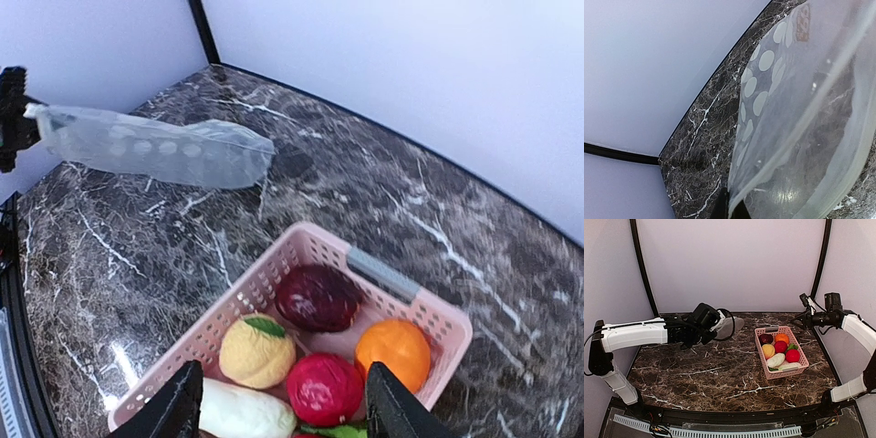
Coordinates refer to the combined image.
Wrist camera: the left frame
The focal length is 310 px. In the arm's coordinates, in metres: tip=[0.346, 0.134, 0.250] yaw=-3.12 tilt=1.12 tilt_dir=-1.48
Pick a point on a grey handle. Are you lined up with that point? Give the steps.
Grey handle: pixel (383, 275)
Going straight down, the gripper lands at: (316, 409)
Offset right in the image ≈ 0.068 m
Offset up in the image ≈ 0.114 m
Image right, in the arm's axes = (cos(yaw), sin(yaw)) = (cos(-3.12), sin(-3.12)) = (-1.000, -0.022)
Image up, in the arm's axes = (-sin(yaw), cos(yaw)) = (0.022, -1.000)
Move = offset right × image right + offset up × image up = 0.068 × (-1.000, -0.022) + 0.114 × (0.022, -1.000) = (-0.065, -0.115) m
Target = tip + move = (0.346, 0.134) + (-0.065, -0.115) = (0.281, 0.019) m
Length of the move = √((-0.065)² + (-0.115)²) = 0.132 m
Lined up (within 0.02 m)? 0.132 ≥ 0.02, so no
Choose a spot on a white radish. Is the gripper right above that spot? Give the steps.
White radish: pixel (243, 412)
Going straight down, the gripper lands at: (316, 409)
Offset right in the image ≈ -0.067 m
Offset up in the image ≈ -0.002 m
Image right, in the arm's axes = (cos(yaw), sin(yaw)) = (cos(-3.12), sin(-3.12)) = (-1.000, -0.022)
Image up, in the arm's axes = (-sin(yaw), cos(yaw)) = (0.022, -1.000)
Move = offset right × image right + offset up × image up = -0.067 × (-1.000, -0.022) + (-0.002) × (0.022, -1.000) = (0.067, 0.003) m
Target = tip + move = (0.346, 0.134) + (0.067, 0.003) = (0.413, 0.137) m
Length of the move = √(0.067² + 0.003²) = 0.067 m
Lined up (within 0.02 m)? 0.067 ≥ 0.02, so no
